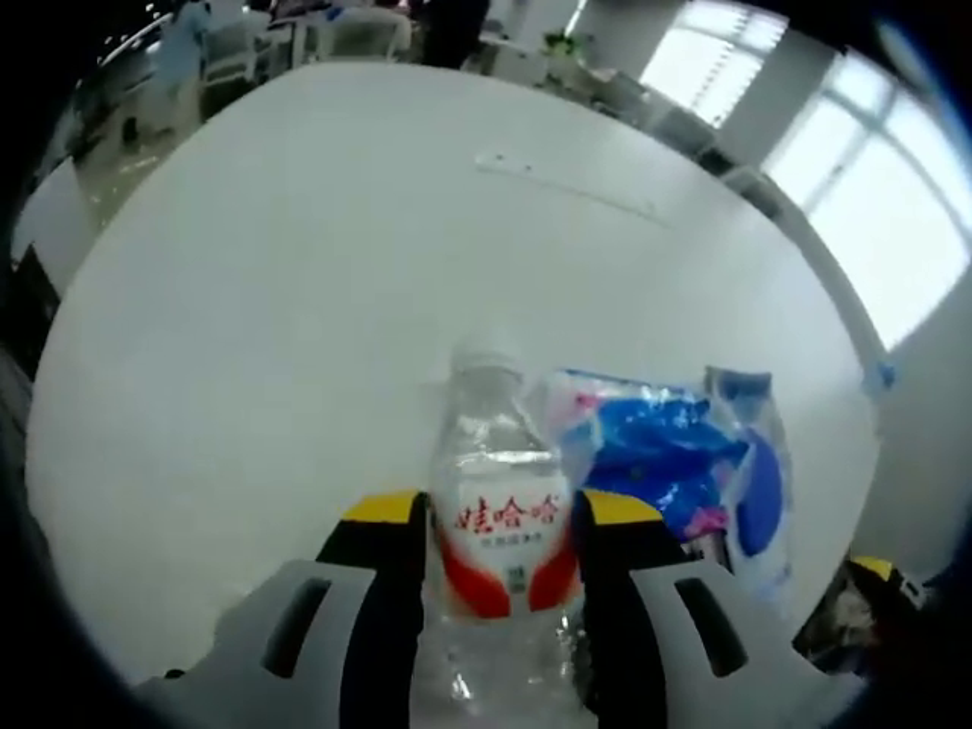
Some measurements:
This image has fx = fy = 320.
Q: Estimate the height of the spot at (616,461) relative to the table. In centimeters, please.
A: 2.1
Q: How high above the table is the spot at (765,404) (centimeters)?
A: 1.8
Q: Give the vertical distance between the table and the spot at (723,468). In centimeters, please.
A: 2.4
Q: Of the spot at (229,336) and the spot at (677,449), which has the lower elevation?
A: spot at (229,336)
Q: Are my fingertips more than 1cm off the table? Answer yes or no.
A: yes
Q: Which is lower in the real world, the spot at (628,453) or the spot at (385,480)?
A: spot at (385,480)
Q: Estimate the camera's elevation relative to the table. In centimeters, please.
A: 15.1
